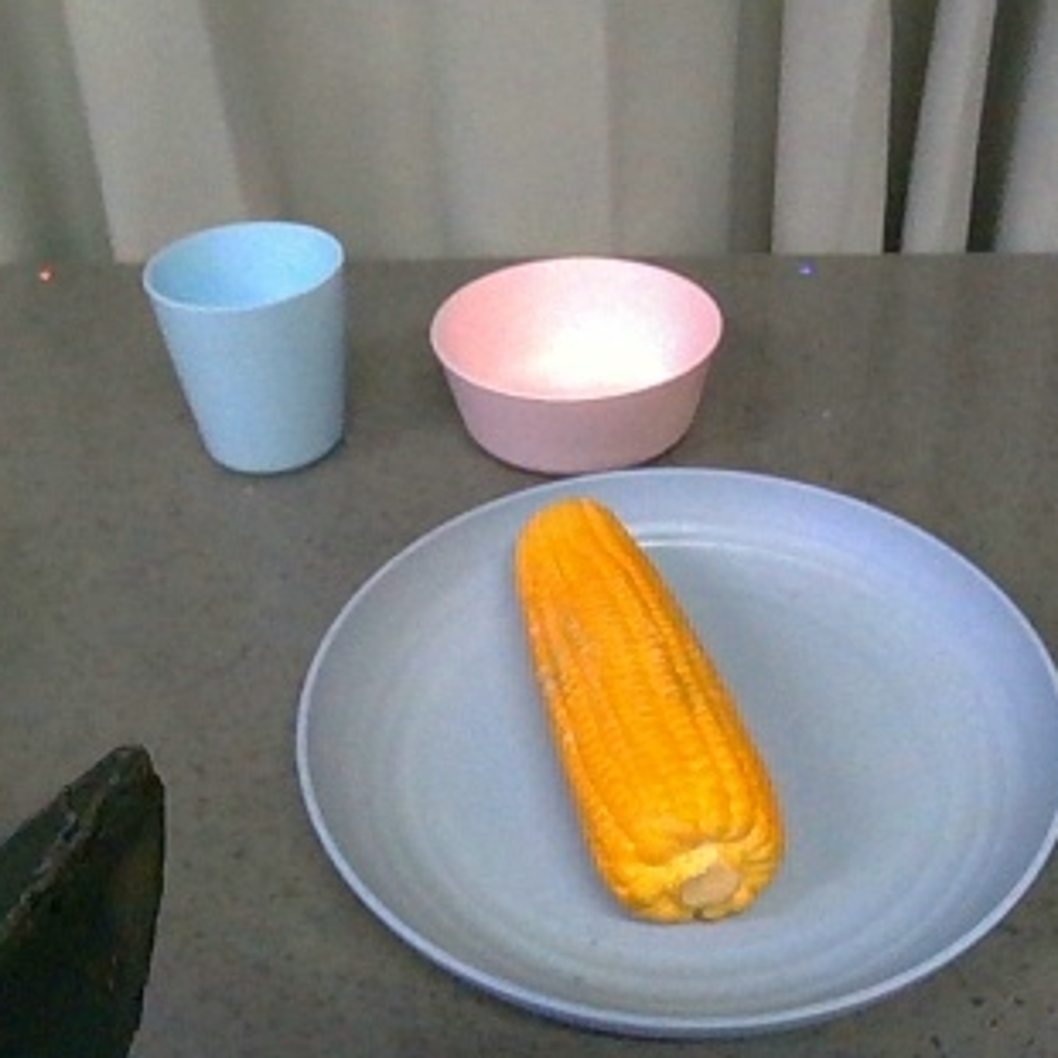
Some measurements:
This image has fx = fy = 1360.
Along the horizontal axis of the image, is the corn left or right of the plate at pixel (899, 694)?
Left.
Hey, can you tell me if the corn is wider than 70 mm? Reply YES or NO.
NO.
